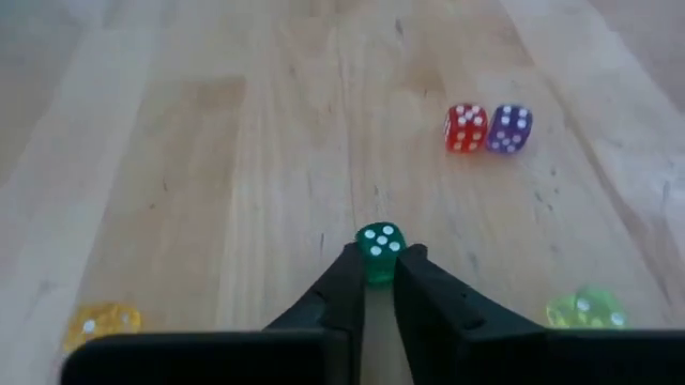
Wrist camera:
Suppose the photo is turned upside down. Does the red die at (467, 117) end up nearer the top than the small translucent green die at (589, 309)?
No.
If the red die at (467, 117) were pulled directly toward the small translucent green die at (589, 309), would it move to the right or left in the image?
Right.
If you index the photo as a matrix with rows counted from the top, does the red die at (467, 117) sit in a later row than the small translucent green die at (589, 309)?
No.
